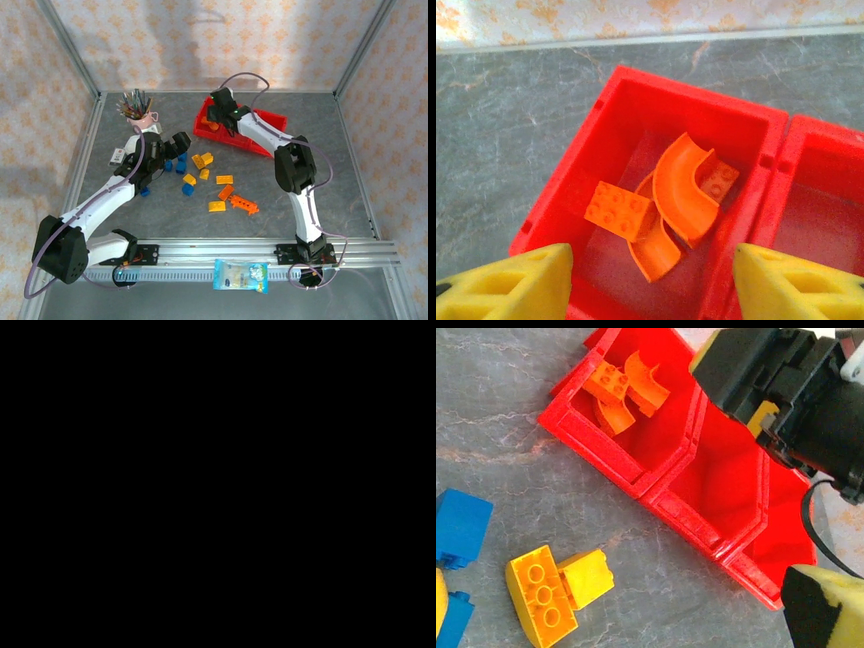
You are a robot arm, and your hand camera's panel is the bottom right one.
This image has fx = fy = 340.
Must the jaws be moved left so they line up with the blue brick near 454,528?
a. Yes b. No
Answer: a
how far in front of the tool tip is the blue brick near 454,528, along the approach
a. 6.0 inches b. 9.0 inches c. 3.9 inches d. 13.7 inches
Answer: c
